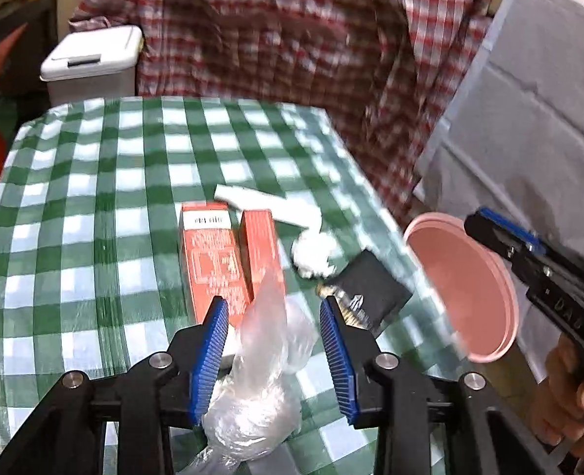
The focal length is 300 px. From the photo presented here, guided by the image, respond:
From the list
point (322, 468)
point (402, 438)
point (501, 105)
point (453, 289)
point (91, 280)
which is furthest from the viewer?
point (453, 289)

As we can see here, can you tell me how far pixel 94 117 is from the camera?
317mm

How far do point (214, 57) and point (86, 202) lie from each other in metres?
0.568

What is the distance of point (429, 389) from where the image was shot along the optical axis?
69mm

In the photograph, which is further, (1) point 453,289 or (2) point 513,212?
(1) point 453,289

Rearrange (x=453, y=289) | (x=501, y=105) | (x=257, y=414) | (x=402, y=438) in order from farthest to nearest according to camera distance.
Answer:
(x=453, y=289)
(x=501, y=105)
(x=257, y=414)
(x=402, y=438)

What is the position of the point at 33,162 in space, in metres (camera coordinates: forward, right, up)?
(0.246, -0.299, 0.085)

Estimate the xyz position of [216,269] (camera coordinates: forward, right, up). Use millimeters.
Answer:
(201, -51, -22)

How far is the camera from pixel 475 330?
0.451m

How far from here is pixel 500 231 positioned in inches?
6.27

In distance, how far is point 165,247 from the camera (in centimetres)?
24.9

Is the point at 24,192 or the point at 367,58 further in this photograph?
the point at 367,58

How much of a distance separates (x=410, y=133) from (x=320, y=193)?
391 millimetres

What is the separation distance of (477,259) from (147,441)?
1.834 ft

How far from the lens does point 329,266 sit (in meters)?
0.289

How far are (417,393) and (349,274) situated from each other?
22.3 cm

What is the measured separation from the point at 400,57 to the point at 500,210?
0.345 metres

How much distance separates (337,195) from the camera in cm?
35.6

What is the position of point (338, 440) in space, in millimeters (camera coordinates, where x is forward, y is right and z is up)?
(191, 38, -156)

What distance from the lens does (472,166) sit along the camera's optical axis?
1.604ft

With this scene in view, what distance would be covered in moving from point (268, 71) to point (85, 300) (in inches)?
25.28

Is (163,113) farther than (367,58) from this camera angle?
No

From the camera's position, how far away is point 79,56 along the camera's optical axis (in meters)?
0.363
